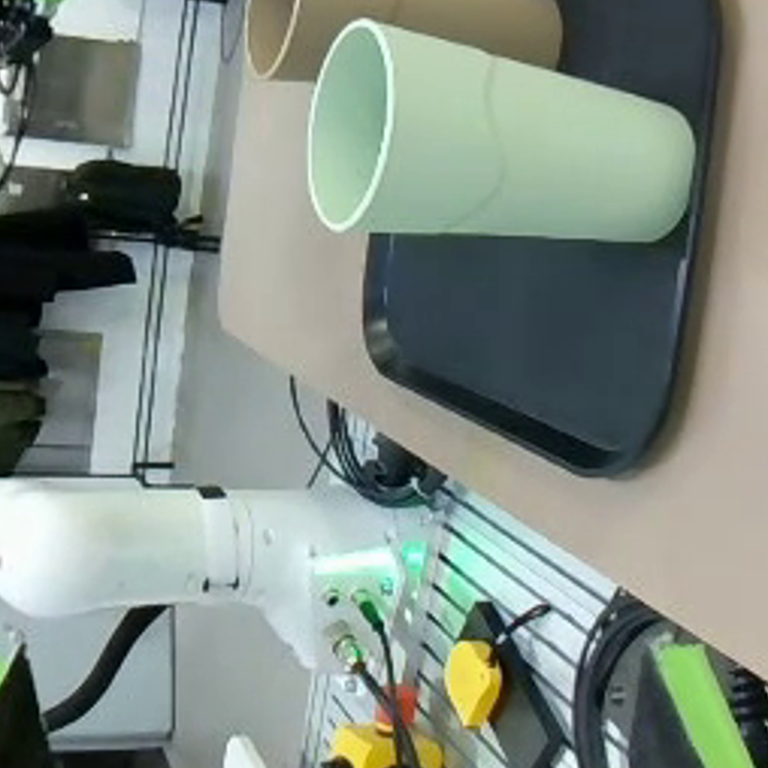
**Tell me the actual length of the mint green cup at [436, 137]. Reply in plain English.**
I make the mint green cup at [436, 137] about 6.8in.

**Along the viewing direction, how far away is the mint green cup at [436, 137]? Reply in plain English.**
16.1in.

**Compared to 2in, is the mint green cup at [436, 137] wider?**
Yes.

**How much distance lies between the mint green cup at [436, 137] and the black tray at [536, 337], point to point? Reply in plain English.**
approx 8.3in

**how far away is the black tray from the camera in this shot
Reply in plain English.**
That's 23.4in.

